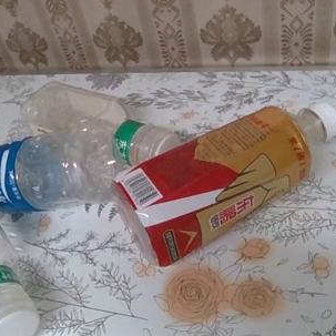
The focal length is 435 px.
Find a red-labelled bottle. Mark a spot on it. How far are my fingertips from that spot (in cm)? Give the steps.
Where the fingertips would meet: at (129, 333), depth ≈ 9.3 cm
Red-labelled bottle: at (221, 186), depth ≈ 29.5 cm
Ahead = object depth - fingertip depth = 29.5 - 9.3 = 20.2 cm
Right of the fingertips ≈ 6.5 cm
Down from the fingertips ≈ -2.4 cm
Straight-line distance = √(ahead² + right² + down²) = √(20.2² + 6.5² + (-2.4)²) = 21.4 cm
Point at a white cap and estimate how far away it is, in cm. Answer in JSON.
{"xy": [4, 318], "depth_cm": 28.3}
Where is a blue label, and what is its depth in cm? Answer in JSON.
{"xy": [0, 179], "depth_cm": 36.8}
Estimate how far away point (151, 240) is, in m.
0.290
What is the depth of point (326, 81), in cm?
42.8
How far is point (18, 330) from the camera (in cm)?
29.2
